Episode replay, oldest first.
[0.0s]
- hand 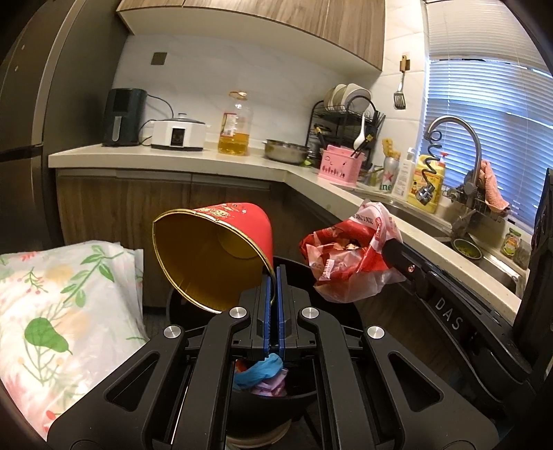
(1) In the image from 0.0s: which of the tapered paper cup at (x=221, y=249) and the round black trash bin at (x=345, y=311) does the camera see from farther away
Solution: Of the tapered paper cup at (x=221, y=249) and the round black trash bin at (x=345, y=311), the camera is farther from the round black trash bin.
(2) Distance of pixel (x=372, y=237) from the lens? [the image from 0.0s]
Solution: The depth of pixel (x=372, y=237) is 14.3 cm.
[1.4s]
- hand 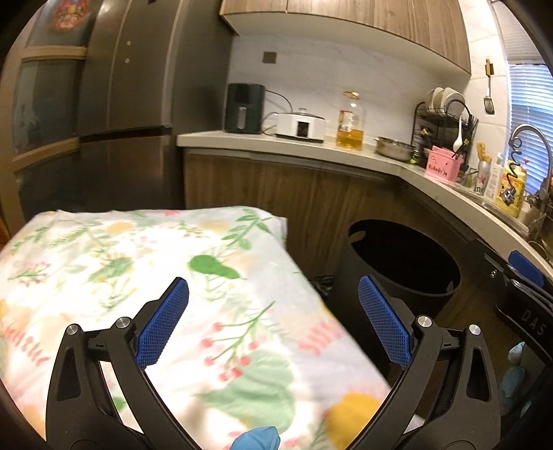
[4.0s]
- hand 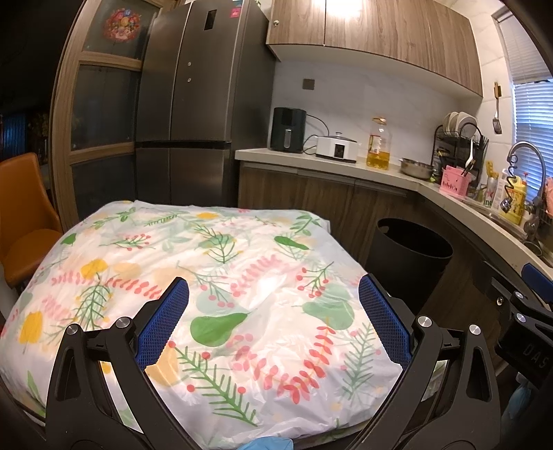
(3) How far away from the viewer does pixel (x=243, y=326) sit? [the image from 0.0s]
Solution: From the lens, pixel (x=243, y=326) is about 7.5 cm away.
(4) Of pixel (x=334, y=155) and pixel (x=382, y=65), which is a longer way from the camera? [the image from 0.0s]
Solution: Of pixel (x=334, y=155) and pixel (x=382, y=65), the one with the larger depth is pixel (x=382, y=65).
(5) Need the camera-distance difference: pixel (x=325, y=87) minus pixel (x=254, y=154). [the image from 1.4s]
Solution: Relative to pixel (x=254, y=154), pixel (x=325, y=87) is further back by 29.4 cm.
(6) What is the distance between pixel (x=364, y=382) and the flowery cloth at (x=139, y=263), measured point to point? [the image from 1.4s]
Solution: A string stretched from pixel (x=364, y=382) to the flowery cloth at (x=139, y=263) would measure 35.7 cm.
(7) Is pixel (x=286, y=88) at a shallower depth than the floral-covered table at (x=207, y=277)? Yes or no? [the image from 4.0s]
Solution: No.
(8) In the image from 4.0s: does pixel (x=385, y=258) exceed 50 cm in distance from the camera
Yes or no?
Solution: No.
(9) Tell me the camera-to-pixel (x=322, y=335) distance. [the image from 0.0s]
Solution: Measured from the camera, pixel (x=322, y=335) is 6.7 cm away.
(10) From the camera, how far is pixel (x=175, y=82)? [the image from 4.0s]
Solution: Along the camera's viewing axis, pixel (x=175, y=82) is 88.1 cm out.
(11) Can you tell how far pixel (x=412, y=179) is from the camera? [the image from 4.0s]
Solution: Pixel (x=412, y=179) lies at roughly 97.7 cm from the camera.
